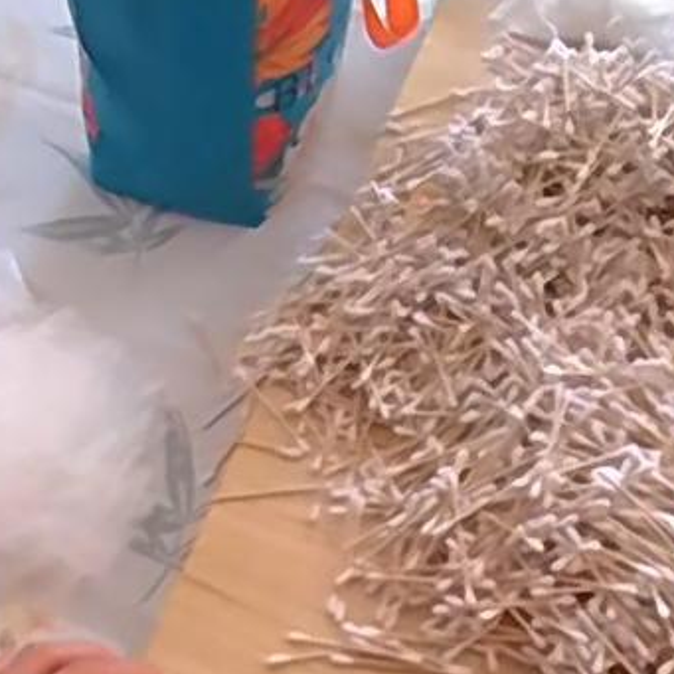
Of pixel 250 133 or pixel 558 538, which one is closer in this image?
pixel 558 538

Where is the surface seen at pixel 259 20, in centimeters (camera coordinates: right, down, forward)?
(-4.7, -19.3, 69.1)

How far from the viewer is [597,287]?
731mm

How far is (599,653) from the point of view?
0.603 meters

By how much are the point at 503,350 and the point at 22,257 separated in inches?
14.56

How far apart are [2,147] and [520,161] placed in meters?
0.422

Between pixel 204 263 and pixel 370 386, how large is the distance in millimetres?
201

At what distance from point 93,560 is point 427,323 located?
0.251 metres

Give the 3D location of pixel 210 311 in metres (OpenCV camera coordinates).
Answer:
(-0.089, -0.018, 0.806)

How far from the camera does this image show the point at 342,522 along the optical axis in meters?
0.665

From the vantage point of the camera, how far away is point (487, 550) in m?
0.624

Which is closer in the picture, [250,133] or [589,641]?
[589,641]

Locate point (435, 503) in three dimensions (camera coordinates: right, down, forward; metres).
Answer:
(0.054, 0.091, 0.643)

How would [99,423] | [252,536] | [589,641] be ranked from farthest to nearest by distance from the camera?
[99,423] → [252,536] → [589,641]

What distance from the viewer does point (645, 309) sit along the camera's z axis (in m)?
0.739

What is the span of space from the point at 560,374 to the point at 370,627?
0.174 m

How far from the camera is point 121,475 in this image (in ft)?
2.378

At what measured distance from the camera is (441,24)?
0.901 metres

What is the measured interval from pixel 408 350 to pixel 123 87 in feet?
0.871

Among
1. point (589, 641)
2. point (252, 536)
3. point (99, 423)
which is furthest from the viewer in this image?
point (99, 423)

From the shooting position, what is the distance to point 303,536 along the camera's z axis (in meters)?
0.667

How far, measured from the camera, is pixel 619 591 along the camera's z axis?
0.605 m
